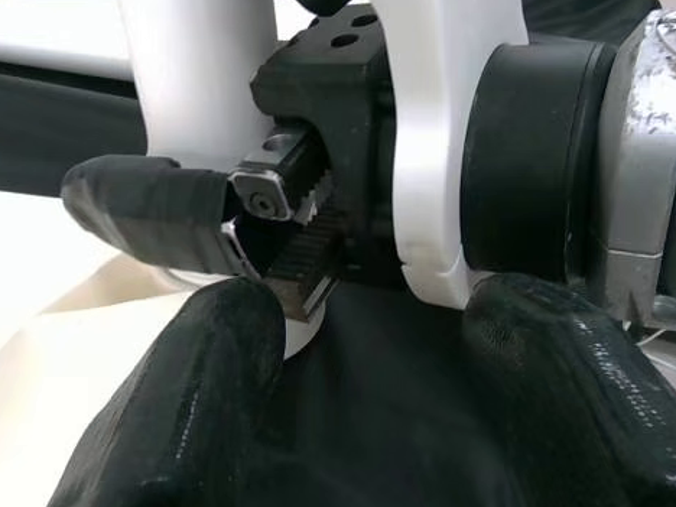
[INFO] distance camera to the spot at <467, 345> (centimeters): 10.1
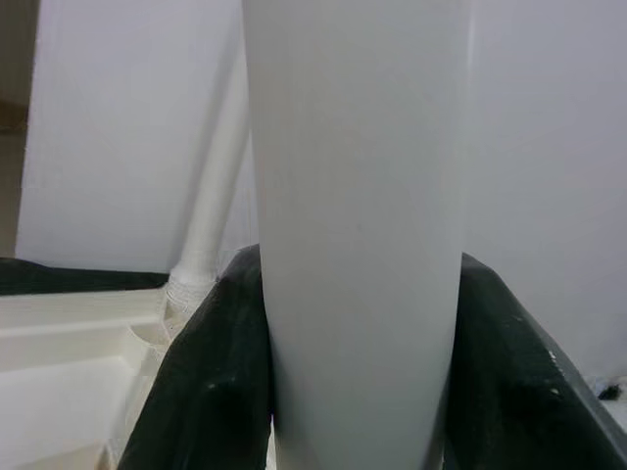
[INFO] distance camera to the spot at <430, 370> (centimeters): 6.2
